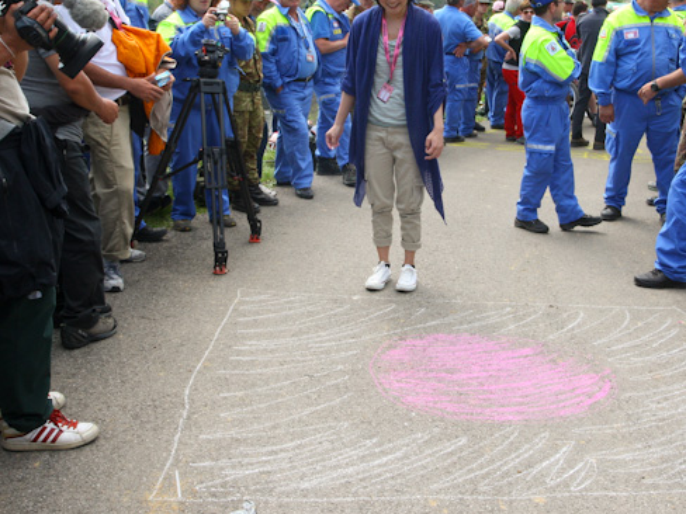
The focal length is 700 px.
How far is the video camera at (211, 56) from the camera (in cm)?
502.0
